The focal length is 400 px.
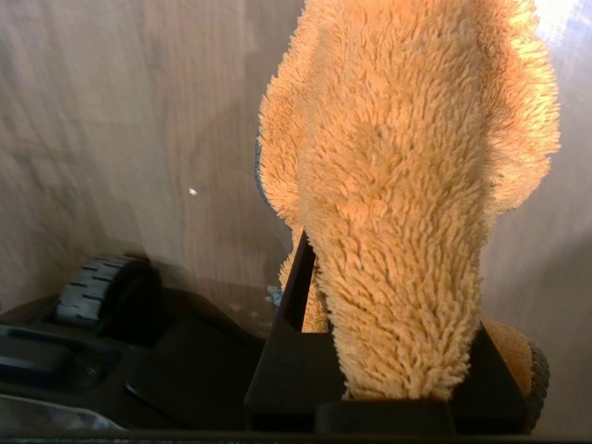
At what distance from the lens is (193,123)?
0.471 metres

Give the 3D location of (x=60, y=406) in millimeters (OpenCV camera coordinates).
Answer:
(-206, 162, 366)

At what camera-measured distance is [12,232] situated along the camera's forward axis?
0.617 m

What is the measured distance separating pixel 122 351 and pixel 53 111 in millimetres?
300

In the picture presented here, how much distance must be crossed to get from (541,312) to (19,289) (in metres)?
0.793

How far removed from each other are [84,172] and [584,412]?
80.2 centimetres

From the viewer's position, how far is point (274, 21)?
399 mm

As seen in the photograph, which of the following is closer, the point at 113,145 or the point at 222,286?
the point at 113,145

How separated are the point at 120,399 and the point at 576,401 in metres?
0.626

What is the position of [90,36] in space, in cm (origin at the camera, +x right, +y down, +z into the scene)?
(-22.0, -20.1, 44.7)

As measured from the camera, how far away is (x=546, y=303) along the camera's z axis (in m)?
0.497

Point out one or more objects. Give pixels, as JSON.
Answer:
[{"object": "orange cloth", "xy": [404, 185]}]

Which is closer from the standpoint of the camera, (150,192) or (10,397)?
(10,397)

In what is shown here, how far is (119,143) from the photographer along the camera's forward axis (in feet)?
1.653

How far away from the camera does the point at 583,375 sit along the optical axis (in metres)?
0.540

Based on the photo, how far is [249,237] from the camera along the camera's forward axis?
0.534m

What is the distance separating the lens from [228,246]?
0.548 metres
